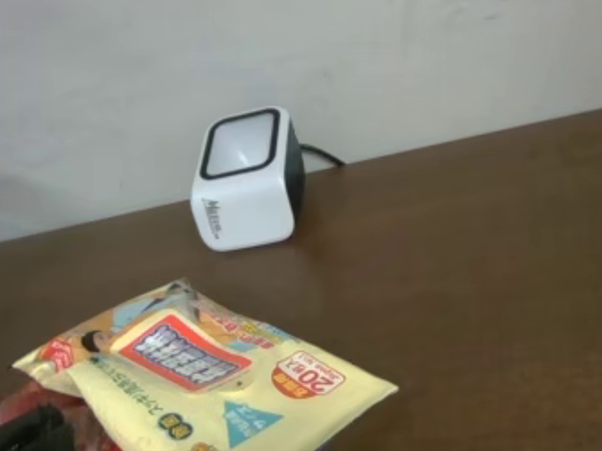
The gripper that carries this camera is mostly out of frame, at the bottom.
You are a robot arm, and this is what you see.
**Tell me which way, left or right, the TCP should go for the packet near 218,397.**
left

**Give me the depth of the packet near 218,397.**
About 12.0 inches from the camera.

